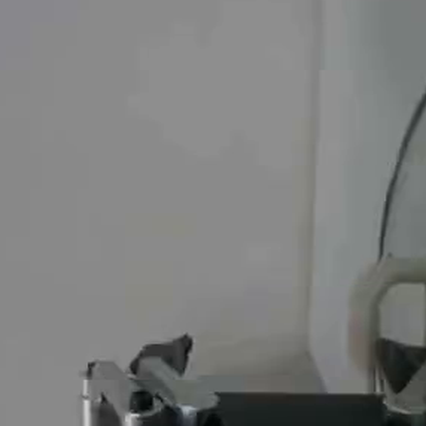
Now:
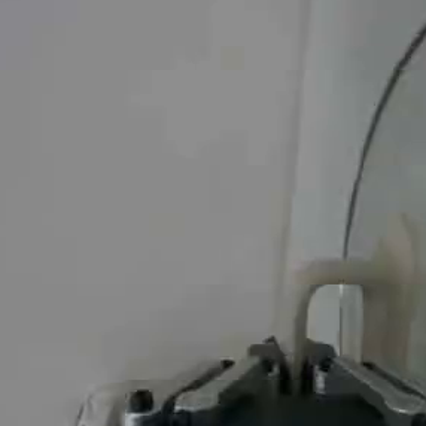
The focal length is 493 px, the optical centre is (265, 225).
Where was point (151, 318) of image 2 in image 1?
[178, 322]
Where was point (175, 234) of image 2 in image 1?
[201, 238]
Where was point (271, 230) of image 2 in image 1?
[297, 231]
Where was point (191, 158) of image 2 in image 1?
[216, 162]
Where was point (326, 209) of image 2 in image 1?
[357, 208]
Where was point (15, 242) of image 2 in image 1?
[43, 249]
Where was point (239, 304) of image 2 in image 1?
[266, 307]
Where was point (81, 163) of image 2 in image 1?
[107, 169]
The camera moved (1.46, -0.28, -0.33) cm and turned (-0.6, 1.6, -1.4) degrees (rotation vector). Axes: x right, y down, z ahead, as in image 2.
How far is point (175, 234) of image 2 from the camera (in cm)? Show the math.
Same point in image 1: (201, 238)
Lens distortion: small
Without the rotation = (201, 238) rotated by (0.6, -1.6, 1.4) degrees = (187, 231)
Disparity in x = 187 - 175 = 12 px
Pixels from centre = 187 - 265 = -78 px
Depth = (focal length * move right - pixels from centre * move ahead) / disparity = (493 * 1.46 - (-78) * (-0.33)) / 12 = (719.78 - 25.74) / 12 = 694.04 / 12 = 57.8 cm
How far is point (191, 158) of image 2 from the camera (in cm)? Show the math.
Same point in image 1: (216, 162)
Lens distortion: small
Without the rotation = (216, 162) rotated by (0.6, -1.6, 1.4) degrees = (204, 155)
Disparity in x = 204 - 191 = 13 px
Pixels from centre = 204 - 265 = -61 px
Depth = (focal length * move right - pixels from centre * move ahead) / disparity = (493 * 1.46 - (-61) * (-0.33)) / 13 = (719.78 - 20.13) / 13 = 699.65 / 13 = 53.8 cm
